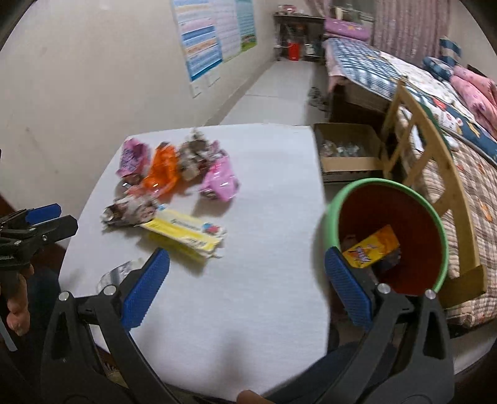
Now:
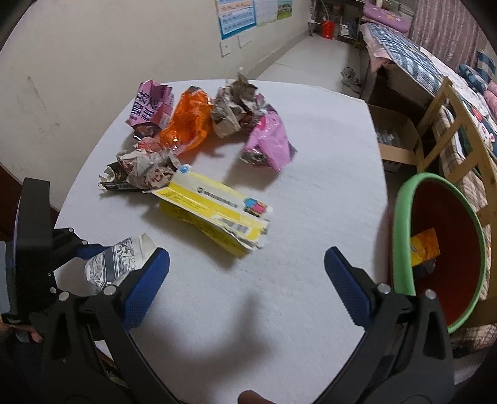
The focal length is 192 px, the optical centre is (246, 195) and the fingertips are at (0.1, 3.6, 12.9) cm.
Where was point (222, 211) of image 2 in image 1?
[189, 233]
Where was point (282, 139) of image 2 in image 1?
[229, 177]
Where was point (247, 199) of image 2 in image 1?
[205, 223]
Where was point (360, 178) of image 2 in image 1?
[298, 197]
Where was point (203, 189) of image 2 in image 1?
[176, 220]
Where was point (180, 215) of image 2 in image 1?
[162, 240]
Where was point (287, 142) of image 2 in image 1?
[233, 179]
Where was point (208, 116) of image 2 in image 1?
[175, 166]
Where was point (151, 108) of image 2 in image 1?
[135, 161]
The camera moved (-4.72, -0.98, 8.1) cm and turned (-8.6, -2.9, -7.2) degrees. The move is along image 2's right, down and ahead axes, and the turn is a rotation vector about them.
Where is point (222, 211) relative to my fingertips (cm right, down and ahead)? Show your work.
In image 1: (189, 233)
Lens distortion: too large to triangulate
Depth by eye ≈ 18.8 cm
Right of the camera = (x - centre x) * depth / focal length = (222 - 246) * 18.8 / 192 = -2.4 cm
Down from the camera = (y - centre y) * depth / focal length = (211 - 195) * 18.8 / 192 = 1.6 cm
Offset = (right, down, depth) - fingertips = (-2.4, 1.6, 18.8) - (0.1, 3.6, 12.9) = (-2.5, -2.0, 5.9) cm
Between the fingers? no
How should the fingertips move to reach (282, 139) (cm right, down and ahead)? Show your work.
In image 1: (229, 177)
Lens distortion: small
With the camera's turn undone = (229, 177) rotated by (8.6, 2.9, 7.2) degrees = (243, 146)
Parallax in x = 243 - 282 = -39 px
Pixels from centre = 243 - 246 = -3 px
Depth = (focal length * move right - pixels from centre * move ahead) / parallax = (192 * (-4.72) - (-3) * 8.1) / (-39) = (-906.24 - (-24.3)) / (-39) = -881.94 / (-39) = 22.6 cm
Right of the camera ≈ 4.4 cm
Down from the camera ≈ -6.9 cm
Offset = (right, down, depth) - fingertips = (4.4, -6.9, 22.6) - (0.1, 3.6, 12.9) = (4.3, -10.5, 9.7) cm
Between the fingers? no
